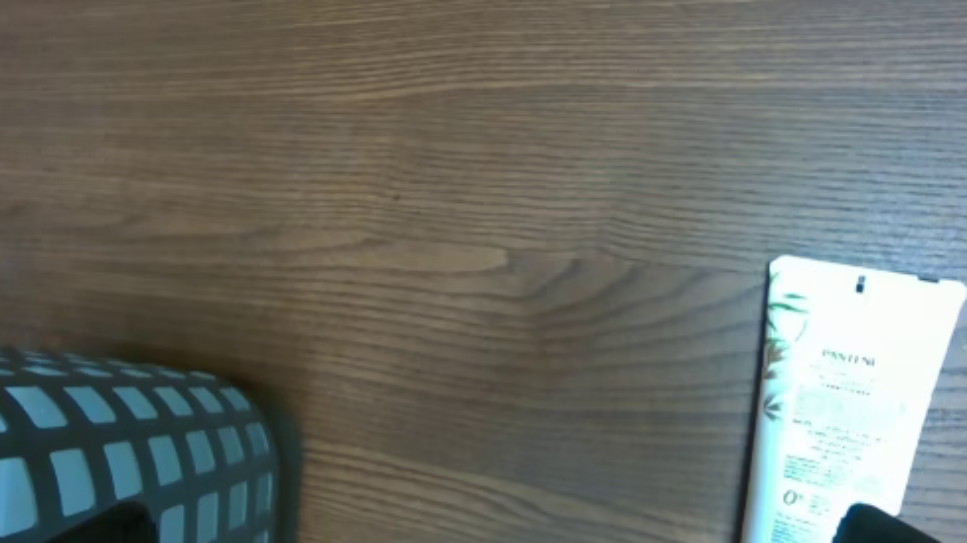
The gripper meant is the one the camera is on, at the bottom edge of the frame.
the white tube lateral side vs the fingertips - Right
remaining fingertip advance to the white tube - 0.179m
